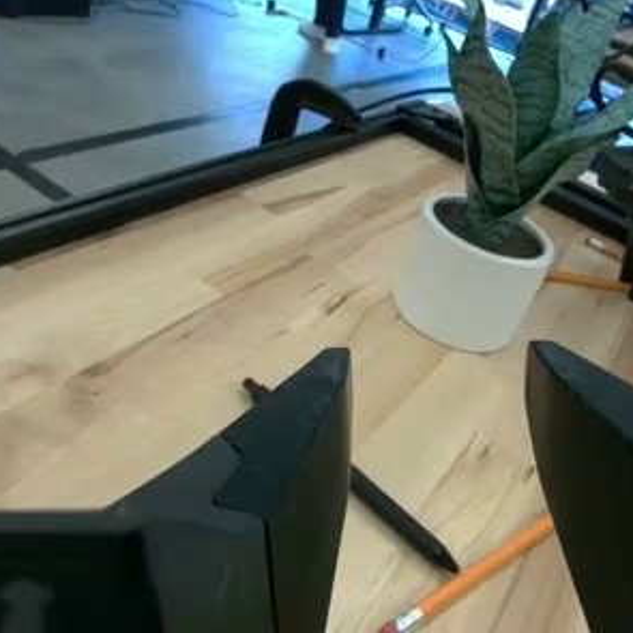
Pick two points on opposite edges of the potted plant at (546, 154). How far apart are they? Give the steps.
Actual size: about 23.2 cm
Edges: (488, 351), (590, 5)
Size in pixels = sqrt((590 - 488)^2 + (351 - 5)^2) = 361 px
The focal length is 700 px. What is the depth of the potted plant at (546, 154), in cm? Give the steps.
Distance from the camera = focal length * actual size / size in pixels = 700 * 23.2 / 361 = 45.0 cm
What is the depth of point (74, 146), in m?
2.40
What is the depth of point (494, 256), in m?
0.44
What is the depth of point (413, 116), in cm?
82.9
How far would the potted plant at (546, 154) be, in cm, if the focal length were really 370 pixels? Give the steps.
Distance from the camera = focal length * actual size / size in pixels = 370 * 23.2 / 361 = 23.8 cm
